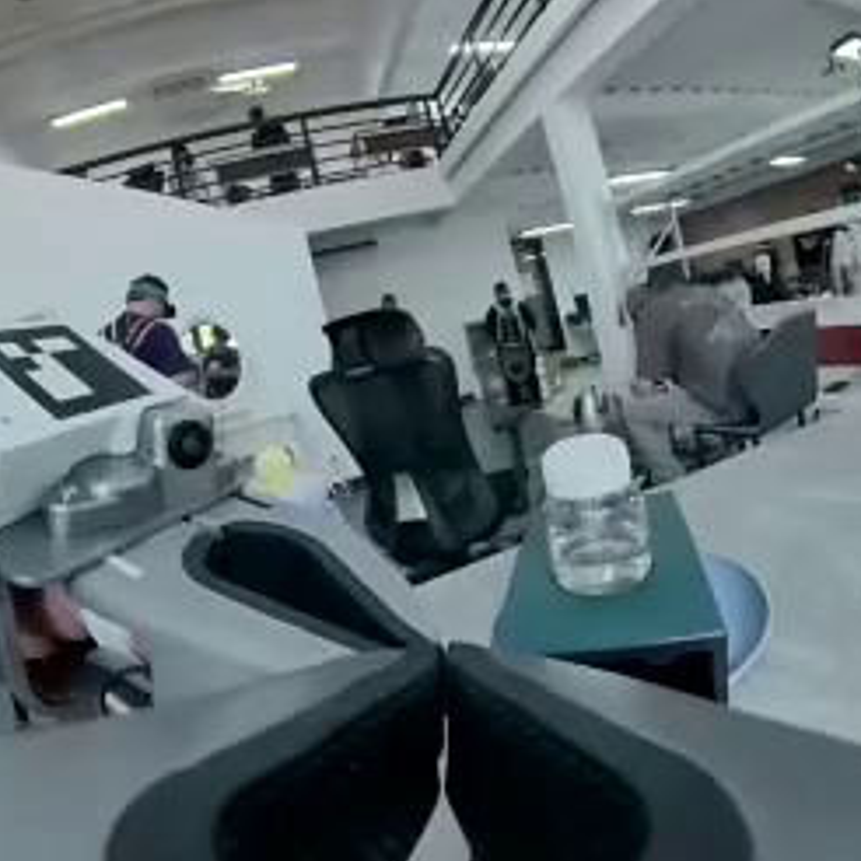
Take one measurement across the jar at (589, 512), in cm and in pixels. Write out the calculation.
Actual span ≈ 7.4 cm
Edge pixels: (548, 518), (645, 506)
Apparent span = √((645 - 548)² + (518 - 506)²) = 98 px
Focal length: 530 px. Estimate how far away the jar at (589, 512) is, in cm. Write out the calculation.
Distance from the camera = focal length × actual span / apparent span = 530 × 7.4 / 98 = 40.0 cm
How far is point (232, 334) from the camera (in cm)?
360.6
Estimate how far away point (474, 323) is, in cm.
580.6
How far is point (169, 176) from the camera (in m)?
5.201
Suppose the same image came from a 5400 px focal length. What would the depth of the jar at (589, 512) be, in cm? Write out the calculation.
Distance from the camera = focal length × actual span / apparent span = 5400 × 7.4 / 98 = 407.8 cm
